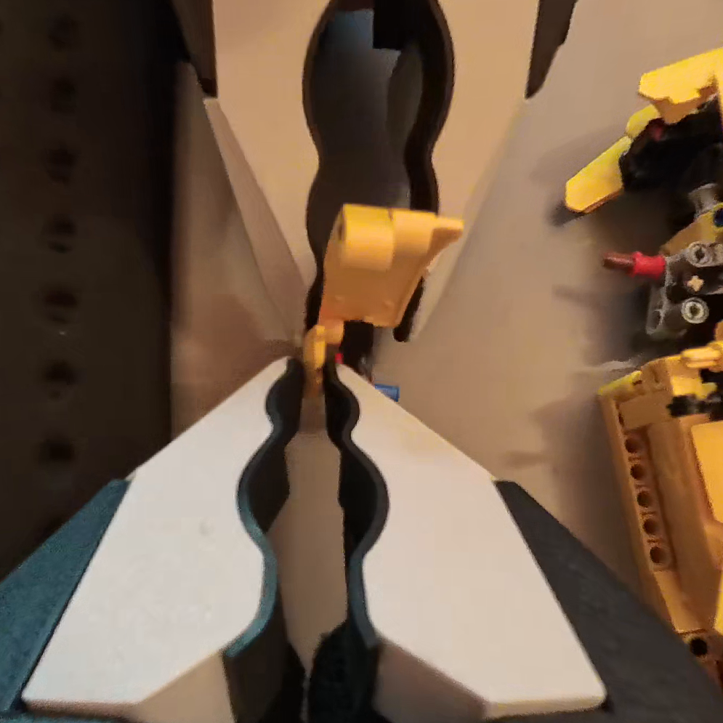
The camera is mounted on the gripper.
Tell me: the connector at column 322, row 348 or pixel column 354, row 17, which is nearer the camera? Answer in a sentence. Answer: Of the connector at column 322, row 348 and pixel column 354, row 17, nearest the camera position is the connector at column 322, row 348.
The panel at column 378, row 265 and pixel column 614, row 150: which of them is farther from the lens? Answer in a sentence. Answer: Of the pair the panel at column 378, row 265 and pixel column 614, row 150, the one farther out is pixel column 614, row 150.
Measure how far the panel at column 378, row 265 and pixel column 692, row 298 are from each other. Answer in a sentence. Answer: From the panel at column 378, row 265 to pixel column 692, row 298 it is 3.9 inches.
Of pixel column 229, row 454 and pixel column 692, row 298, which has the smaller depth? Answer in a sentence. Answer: The nearer to the camera, of pixel column 229, row 454 and pixel column 692, row 298, is pixel column 229, row 454.
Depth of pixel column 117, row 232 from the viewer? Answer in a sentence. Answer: Relative to the camera, pixel column 117, row 232 sits at a depth of 6.7 inches.
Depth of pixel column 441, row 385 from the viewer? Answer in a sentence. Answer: Seen from the camera, pixel column 441, row 385 lies at a depth of 7.3 inches.
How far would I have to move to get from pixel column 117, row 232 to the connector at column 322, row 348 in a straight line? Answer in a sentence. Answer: Going straight from pixel column 117, row 232 to the connector at column 322, row 348 covers 3.0 inches.
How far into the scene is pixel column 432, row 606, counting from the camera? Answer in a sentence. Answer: The distance between the camera and pixel column 432, row 606 comes out to 2.8 inches.
